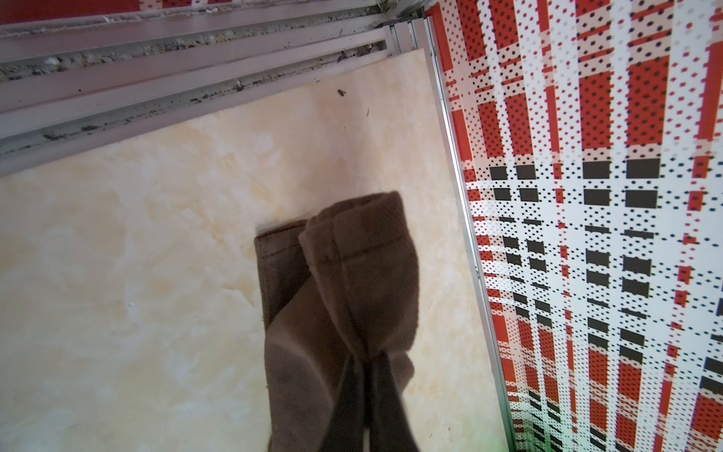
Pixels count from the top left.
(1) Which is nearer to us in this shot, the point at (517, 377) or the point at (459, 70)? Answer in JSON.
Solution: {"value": "point at (459, 70)"}
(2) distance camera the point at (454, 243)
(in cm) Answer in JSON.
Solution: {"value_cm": 34.9}
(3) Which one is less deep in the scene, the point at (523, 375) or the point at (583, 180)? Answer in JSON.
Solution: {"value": "point at (583, 180)"}
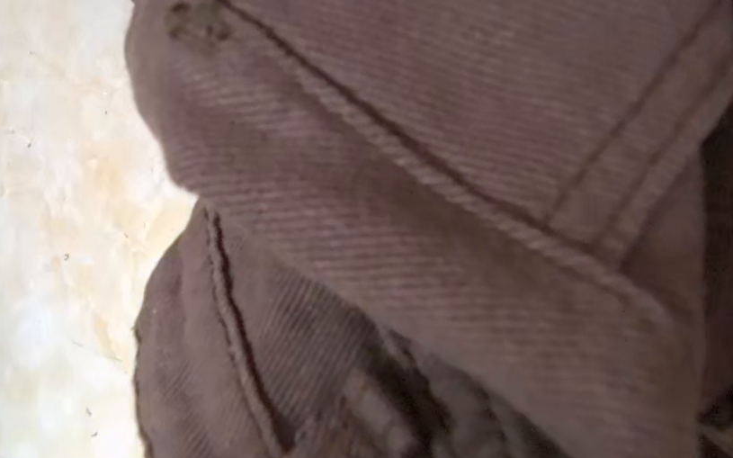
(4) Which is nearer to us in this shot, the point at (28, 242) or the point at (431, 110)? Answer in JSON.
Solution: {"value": "point at (431, 110)"}
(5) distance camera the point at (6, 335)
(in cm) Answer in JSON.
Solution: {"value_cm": 25.9}
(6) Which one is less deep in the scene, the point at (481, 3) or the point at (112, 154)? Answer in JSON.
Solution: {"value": "point at (481, 3)"}
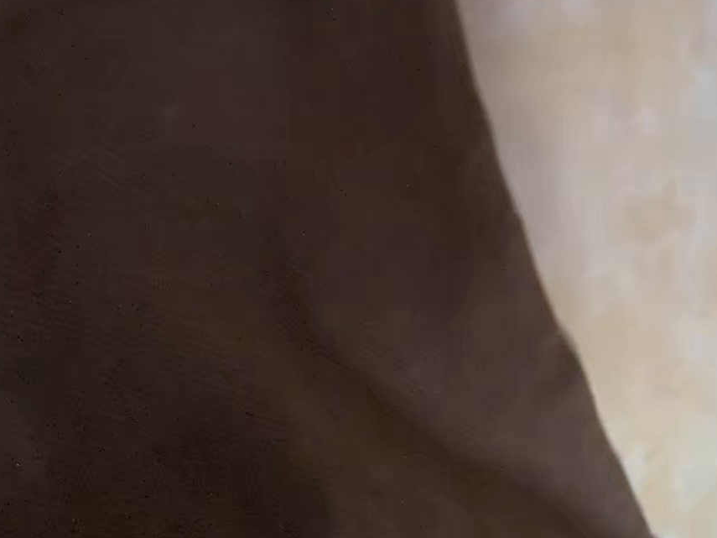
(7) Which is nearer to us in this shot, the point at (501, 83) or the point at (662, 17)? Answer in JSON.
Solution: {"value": "point at (501, 83)"}
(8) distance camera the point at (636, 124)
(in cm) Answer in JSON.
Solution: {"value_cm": 16.1}
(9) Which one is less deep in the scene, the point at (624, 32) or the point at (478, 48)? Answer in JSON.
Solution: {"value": "point at (478, 48)"}
